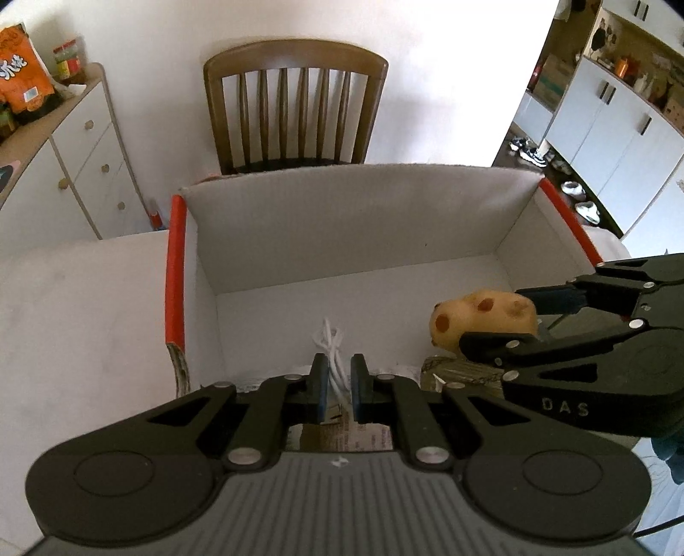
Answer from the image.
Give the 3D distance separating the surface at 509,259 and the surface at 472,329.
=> Looks like 0.147 meters.
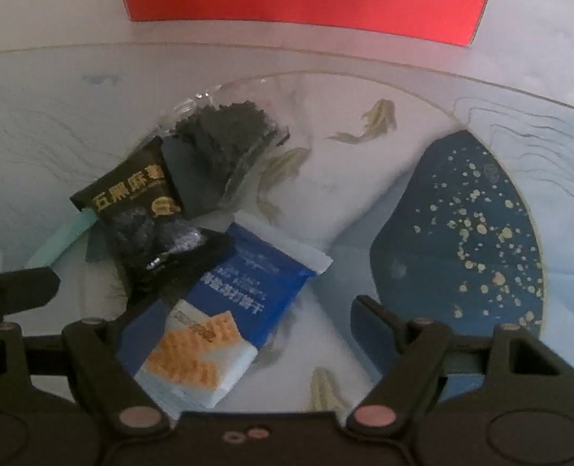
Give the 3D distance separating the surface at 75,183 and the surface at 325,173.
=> Looks like 0.144 meters.
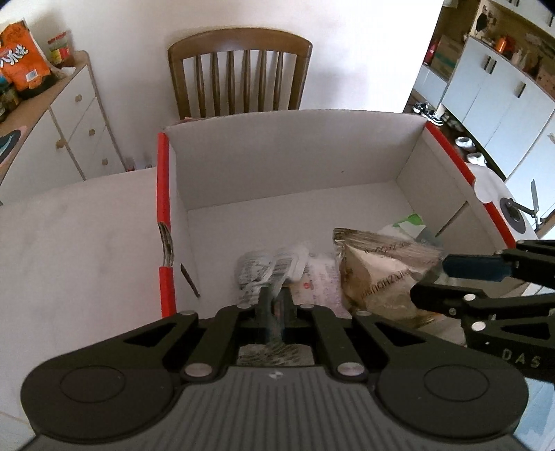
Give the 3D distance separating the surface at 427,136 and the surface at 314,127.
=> Looks like 0.141 meters.
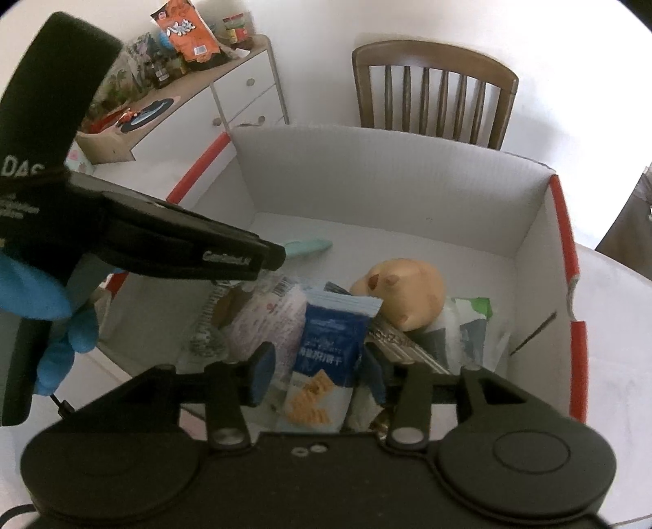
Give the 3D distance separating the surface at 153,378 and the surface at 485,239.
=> Looks like 0.270 meters.
